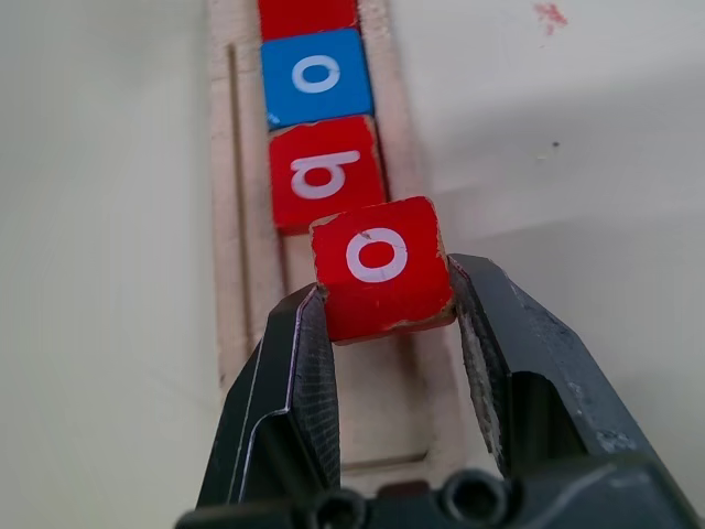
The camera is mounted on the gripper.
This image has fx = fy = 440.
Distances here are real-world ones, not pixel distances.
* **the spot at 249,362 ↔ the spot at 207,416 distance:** 0.048 m
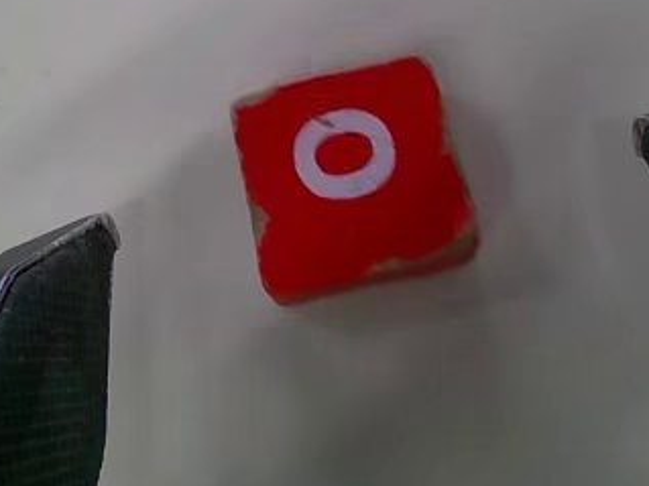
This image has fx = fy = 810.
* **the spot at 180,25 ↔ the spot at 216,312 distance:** 0.047 m
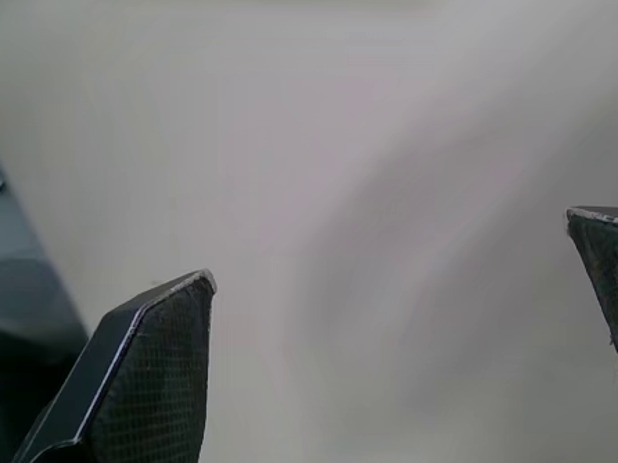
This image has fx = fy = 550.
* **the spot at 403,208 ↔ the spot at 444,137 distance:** 0.025 m
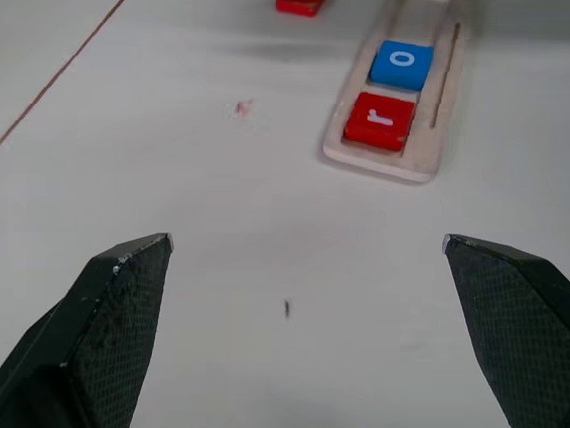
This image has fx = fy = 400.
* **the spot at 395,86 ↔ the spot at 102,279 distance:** 0.201 m
